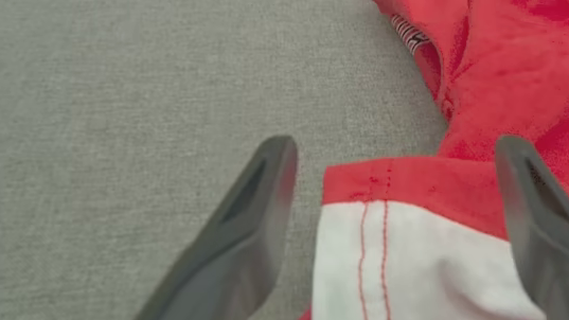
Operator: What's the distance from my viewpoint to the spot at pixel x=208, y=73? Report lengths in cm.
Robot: 23.0 cm
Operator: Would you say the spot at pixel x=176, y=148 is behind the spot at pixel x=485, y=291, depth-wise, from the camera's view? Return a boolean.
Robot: True
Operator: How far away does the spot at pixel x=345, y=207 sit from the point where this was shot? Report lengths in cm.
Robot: 13.1 cm
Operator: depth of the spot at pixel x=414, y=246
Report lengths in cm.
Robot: 12.3 cm
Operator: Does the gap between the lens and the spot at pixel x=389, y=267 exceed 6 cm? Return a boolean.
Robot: True
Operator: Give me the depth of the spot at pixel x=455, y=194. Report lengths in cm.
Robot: 12.9 cm
